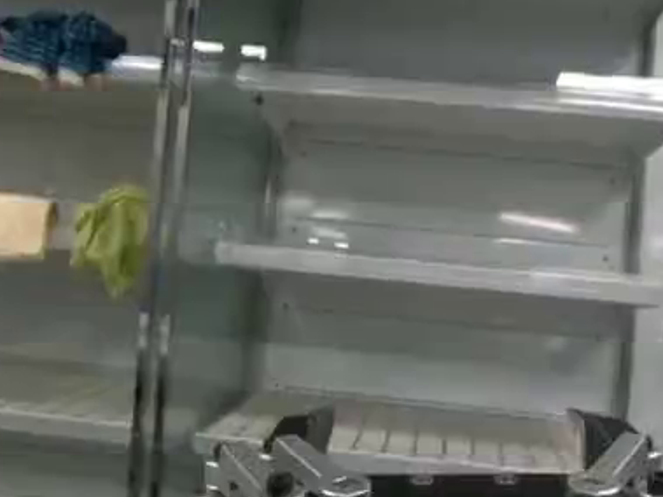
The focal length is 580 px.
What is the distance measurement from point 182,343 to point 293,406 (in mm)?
364

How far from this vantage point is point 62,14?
4.014 ft

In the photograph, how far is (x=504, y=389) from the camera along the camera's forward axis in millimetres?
1372

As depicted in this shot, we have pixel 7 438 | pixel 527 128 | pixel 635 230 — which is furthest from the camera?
pixel 7 438

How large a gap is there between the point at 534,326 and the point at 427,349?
0.270m

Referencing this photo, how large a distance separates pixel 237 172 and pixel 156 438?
552 mm

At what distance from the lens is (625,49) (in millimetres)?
1391

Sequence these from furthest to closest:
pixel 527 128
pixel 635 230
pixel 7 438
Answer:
pixel 7 438, pixel 635 230, pixel 527 128

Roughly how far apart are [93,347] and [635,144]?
4.687ft

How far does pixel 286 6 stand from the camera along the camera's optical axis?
4.969 ft

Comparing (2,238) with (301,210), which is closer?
(2,238)

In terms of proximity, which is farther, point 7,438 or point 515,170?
point 7,438

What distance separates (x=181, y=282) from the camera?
1.077m

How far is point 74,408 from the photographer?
48.76 inches

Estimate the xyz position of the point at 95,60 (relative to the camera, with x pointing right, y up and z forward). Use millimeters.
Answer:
(-452, 364, 1222)

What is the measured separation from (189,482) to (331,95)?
0.800 metres

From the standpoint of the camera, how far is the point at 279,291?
148.9cm

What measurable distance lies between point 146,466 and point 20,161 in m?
1.006

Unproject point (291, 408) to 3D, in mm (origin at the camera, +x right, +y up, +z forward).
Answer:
(-89, -368, 1336)

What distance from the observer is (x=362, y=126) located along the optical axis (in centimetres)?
141.3

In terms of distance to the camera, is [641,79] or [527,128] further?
[641,79]

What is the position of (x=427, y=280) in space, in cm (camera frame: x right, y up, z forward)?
(18.1, -6.1, 106.5)

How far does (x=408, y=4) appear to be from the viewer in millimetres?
1493
